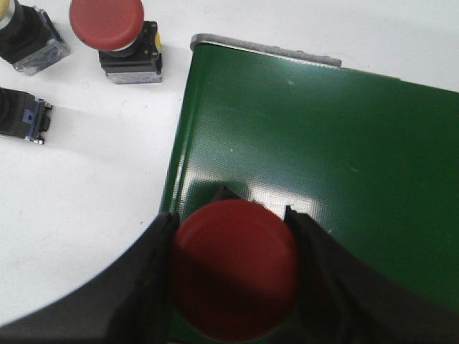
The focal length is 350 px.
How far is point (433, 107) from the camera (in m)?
0.187
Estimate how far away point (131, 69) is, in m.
0.227
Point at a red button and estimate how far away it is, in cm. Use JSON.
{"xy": [107, 25], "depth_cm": 18.2}
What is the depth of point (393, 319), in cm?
6.3
